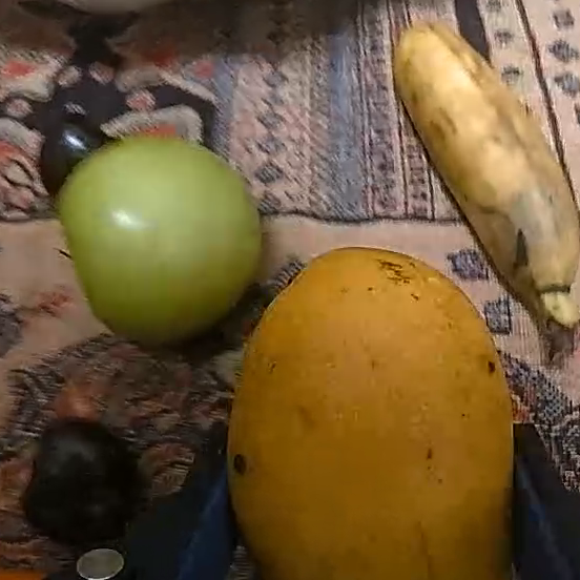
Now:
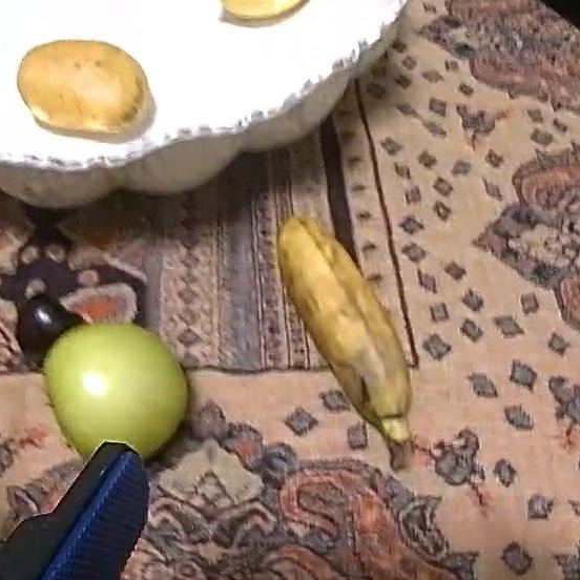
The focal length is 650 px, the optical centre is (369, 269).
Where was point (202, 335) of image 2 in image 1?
[287, 170]
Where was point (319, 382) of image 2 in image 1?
[447, 239]
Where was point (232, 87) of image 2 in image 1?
out of view
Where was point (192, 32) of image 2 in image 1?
out of view
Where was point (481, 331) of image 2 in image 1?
out of view
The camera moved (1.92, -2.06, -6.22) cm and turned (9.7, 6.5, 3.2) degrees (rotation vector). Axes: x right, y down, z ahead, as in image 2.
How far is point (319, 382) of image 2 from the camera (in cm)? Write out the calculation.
Match in image 1: (447, 239)
Lens distortion: small
Without the rotation = (447, 239) rotated by (-9.7, -6.5, -3.2) degrees = (374, 347)
Shift in x = 374 - 319 = 55 px
Pixels from centre = 374 - 369 = 5 px
Depth = (focal length * move right - pixels from centre * move ahead) / shift = (650 * 1.92 - 5 * (-6.22)) / 55 = (1248 - (-31.1)) / 55 = 1279.1 / 55 = 23.3 cm
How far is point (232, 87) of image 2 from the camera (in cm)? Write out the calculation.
Match in image 1: out of view, so can't triangulate
Depth by eye ≈ 31.9 cm
